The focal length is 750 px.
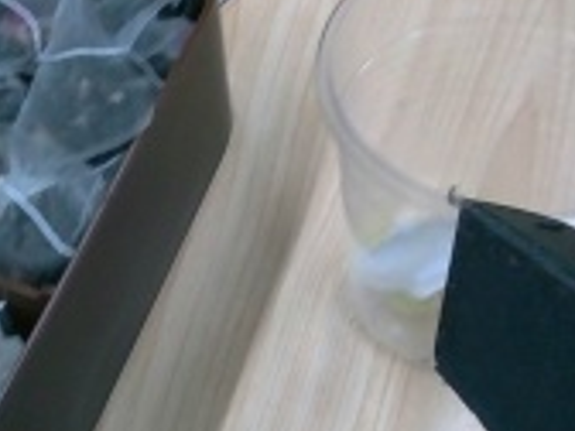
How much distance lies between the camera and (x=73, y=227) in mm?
173

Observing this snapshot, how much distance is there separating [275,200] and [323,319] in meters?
0.044

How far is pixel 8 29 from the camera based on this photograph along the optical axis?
201 millimetres

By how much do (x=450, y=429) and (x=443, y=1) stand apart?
15.9 cm

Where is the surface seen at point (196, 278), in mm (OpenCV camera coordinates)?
(-29, 20, 231)

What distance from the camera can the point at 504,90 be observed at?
10.55 inches

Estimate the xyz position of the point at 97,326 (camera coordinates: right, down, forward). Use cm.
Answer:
(-4.9, 2.9, 18.5)

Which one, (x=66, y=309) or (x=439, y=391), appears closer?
(x=66, y=309)

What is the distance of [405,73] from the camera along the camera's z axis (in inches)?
10.81

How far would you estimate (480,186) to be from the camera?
0.816 ft

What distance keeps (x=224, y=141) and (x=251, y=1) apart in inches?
2.87

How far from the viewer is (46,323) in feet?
0.509

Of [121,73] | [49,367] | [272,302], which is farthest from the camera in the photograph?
[272,302]

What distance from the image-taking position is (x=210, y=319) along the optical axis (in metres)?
0.224

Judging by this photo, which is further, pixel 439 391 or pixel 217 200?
pixel 217 200

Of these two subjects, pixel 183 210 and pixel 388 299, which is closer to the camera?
pixel 388 299

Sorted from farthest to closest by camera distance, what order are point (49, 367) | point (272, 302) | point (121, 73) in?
point (272, 302) > point (121, 73) > point (49, 367)

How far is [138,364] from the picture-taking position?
8.50 inches

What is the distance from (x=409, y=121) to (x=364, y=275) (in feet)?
0.222

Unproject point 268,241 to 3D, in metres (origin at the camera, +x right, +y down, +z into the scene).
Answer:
(-0.007, 0.008, 0.238)

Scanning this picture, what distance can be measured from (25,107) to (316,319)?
10.3cm

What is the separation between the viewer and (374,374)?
21.5 centimetres
